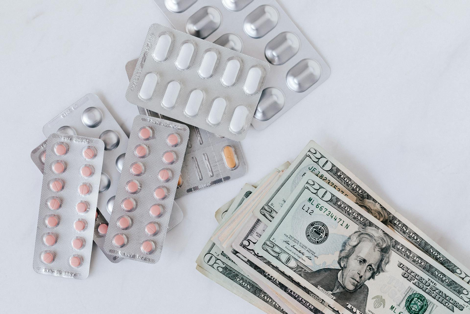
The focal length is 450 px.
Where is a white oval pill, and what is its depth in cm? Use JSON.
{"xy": [253, 80], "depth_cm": 32.3}
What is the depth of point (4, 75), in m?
0.339
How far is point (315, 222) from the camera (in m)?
0.322
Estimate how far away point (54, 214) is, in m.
0.328
